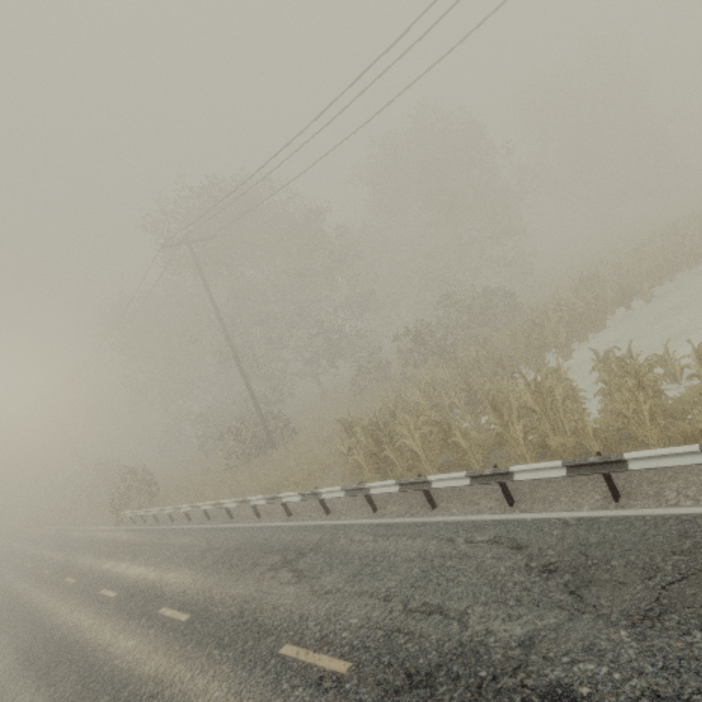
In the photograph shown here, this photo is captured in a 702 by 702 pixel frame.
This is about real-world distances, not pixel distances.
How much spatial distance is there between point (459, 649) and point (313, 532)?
691cm

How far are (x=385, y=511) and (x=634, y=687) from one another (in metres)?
7.70

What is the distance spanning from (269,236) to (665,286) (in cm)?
2390

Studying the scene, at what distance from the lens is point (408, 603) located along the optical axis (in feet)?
24.2

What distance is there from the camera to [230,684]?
7730mm

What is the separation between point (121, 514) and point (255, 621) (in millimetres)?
20679

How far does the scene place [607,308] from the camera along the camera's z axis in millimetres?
19552

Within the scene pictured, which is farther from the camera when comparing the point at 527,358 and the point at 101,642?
the point at 527,358

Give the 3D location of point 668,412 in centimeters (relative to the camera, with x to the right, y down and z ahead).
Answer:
(592, 116, 859)

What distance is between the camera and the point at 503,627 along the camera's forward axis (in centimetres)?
590

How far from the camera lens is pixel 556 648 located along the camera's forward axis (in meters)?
5.20

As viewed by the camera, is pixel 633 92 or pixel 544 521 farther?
pixel 633 92

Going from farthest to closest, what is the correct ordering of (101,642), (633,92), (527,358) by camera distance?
(633,92) > (527,358) > (101,642)

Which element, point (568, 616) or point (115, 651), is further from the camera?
point (115, 651)

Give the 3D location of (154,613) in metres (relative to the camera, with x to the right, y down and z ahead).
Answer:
(-4.86, 6.59, 12.20)

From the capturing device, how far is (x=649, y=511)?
671 cm

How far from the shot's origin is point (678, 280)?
66.5ft

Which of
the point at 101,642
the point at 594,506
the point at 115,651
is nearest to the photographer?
the point at 594,506

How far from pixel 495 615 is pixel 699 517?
303 centimetres

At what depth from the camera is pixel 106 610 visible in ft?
47.0
